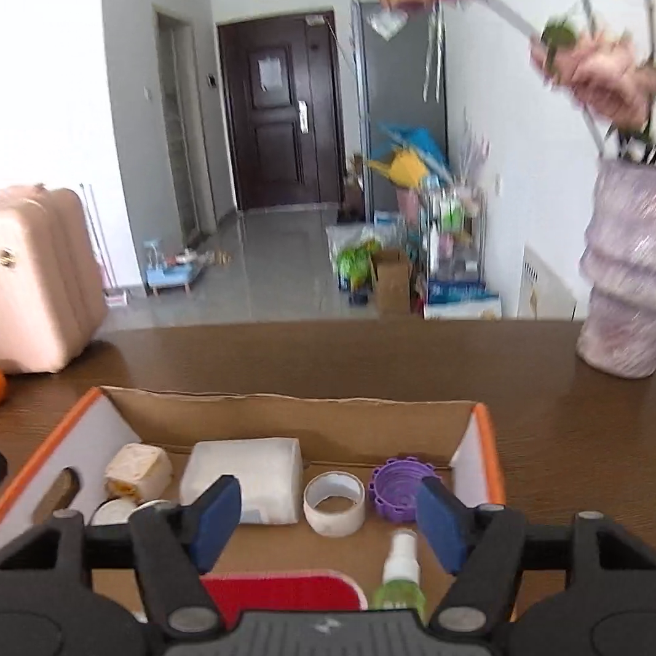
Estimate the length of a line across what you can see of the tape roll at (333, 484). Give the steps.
True size ≈ 4.8 cm
Opposite edges: (334, 471), (334, 537)
Apparent size = 537 − 471 = 66 px
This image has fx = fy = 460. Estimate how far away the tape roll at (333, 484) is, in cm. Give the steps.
Depth = focal length × true size ÷ apparent size = 460 × 4.8 ÷ 66 = 33.5 cm
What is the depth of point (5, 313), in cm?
47.8
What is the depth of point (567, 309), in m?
1.06
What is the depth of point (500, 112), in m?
1.48
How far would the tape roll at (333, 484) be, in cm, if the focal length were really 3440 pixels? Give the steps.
Depth = focal length × true size ÷ apparent size = 3440 × 4.8 ÷ 66 = 250.2 cm
